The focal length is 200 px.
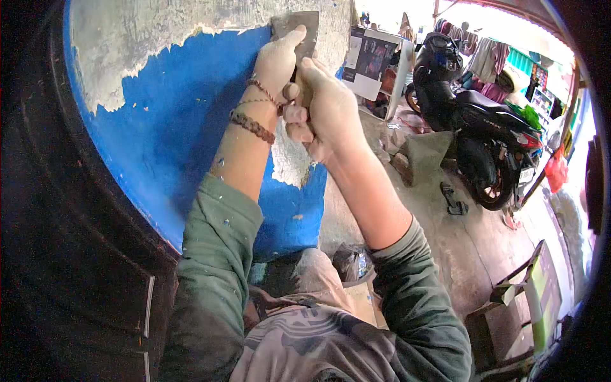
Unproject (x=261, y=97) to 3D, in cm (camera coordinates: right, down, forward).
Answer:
(-4.2, -9.3, 19.2)

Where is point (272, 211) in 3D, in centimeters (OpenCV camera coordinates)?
(-8.4, 7.9, 56.1)

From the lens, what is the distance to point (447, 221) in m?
1.016

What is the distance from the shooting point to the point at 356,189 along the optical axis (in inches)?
7.88

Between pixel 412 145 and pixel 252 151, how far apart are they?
138.9 cm

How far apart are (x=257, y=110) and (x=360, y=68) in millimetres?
1864

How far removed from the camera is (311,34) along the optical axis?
0.683 ft

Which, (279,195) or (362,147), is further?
(279,195)

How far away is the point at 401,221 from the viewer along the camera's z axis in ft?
0.729

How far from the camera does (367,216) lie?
0.222 meters

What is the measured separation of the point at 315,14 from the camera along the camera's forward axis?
0.206 m

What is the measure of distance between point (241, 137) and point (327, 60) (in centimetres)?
20.5

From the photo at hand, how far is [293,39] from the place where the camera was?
0.193 m

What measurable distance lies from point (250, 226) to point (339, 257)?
0.609 metres

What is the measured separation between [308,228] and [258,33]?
582 millimetres

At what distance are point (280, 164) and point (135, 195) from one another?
1.581 feet

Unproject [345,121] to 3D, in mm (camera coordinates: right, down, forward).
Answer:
(38, -55, 163)

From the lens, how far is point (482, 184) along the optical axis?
1083 mm

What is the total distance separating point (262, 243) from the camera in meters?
0.714
